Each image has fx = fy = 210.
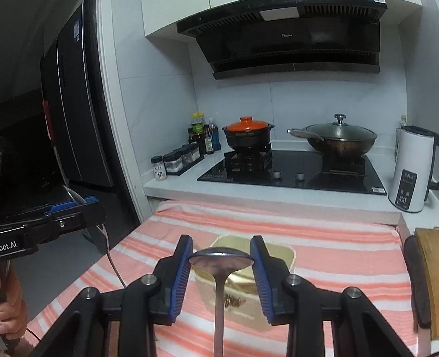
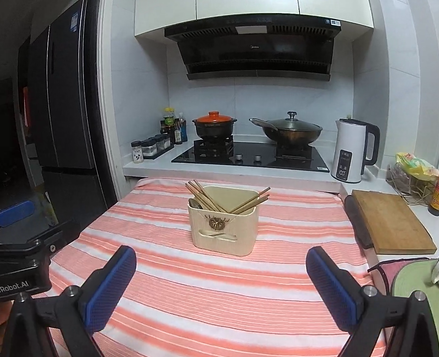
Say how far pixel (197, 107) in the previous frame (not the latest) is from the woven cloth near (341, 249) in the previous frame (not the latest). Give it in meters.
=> 1.137 m
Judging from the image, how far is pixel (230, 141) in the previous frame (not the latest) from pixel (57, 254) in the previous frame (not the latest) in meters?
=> 2.296 m
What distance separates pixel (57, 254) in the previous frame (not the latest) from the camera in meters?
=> 1.698 m
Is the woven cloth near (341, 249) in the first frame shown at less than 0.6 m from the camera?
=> yep
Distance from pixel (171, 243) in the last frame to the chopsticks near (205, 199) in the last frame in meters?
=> 0.157 m
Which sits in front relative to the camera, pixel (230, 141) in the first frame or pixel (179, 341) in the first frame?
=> pixel (179, 341) in the first frame
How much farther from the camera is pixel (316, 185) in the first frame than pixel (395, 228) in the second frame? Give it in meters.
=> 0.286 m
